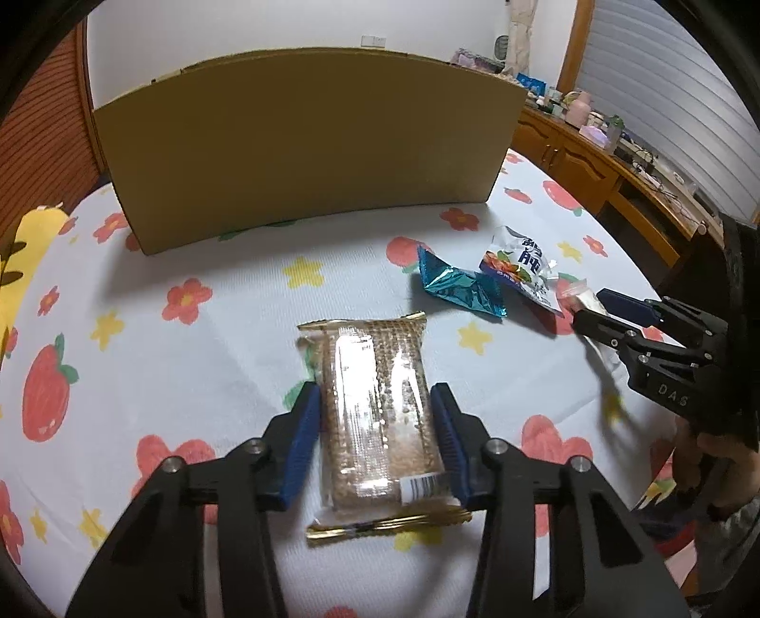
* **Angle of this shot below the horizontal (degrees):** 52
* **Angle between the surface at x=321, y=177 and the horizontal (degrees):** 86
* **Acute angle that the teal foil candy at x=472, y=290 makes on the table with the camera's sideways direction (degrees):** 5
